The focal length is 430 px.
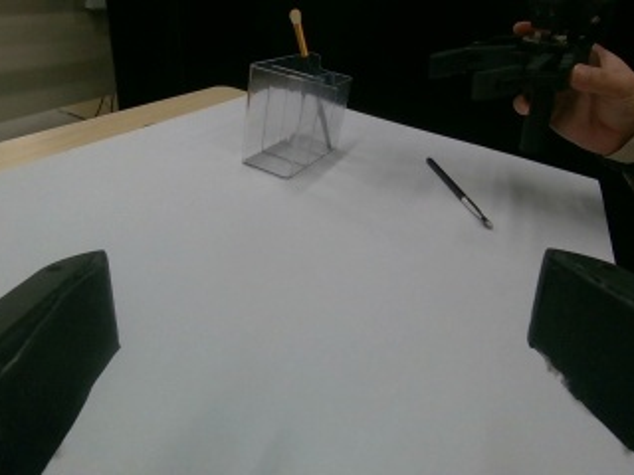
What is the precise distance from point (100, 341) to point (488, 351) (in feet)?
0.85

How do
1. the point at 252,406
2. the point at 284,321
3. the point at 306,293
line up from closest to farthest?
the point at 252,406, the point at 284,321, the point at 306,293

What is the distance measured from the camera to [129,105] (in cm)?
135.5

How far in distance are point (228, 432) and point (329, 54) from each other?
2.998ft

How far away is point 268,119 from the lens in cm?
41.6

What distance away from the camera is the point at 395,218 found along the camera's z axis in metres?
0.41

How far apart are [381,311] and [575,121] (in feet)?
1.00

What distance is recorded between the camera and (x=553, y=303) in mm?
98

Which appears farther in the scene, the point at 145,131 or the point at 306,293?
the point at 145,131

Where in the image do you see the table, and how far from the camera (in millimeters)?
[458, 190], 477 millimeters

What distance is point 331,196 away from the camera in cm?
42.5

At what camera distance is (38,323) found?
0.06 m

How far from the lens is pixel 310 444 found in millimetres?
204

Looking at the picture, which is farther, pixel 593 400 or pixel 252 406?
pixel 252 406

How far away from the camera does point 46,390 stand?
64 millimetres

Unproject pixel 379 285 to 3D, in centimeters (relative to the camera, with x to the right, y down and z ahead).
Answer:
(4.5, 3.5, 32.0)

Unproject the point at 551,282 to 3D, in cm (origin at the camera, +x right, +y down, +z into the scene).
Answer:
(5.1, 1.0, 9.8)

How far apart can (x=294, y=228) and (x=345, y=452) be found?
196 millimetres
